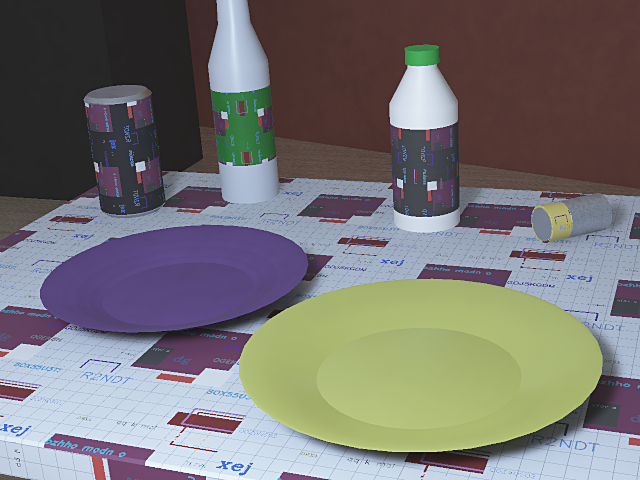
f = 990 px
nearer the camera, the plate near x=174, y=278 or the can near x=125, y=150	The plate
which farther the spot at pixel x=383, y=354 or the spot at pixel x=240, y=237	The spot at pixel x=240, y=237
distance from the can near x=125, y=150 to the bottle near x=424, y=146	296 millimeters
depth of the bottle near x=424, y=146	868 millimeters
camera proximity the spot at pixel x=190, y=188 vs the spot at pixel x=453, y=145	The spot at pixel x=453, y=145
